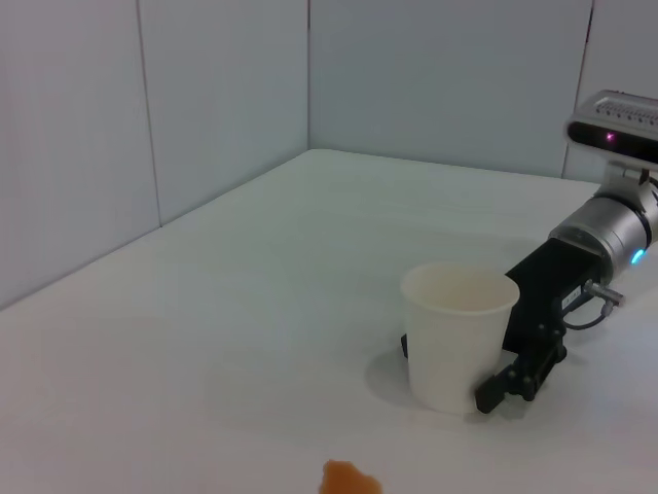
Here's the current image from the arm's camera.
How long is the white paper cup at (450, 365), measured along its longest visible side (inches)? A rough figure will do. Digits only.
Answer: 4
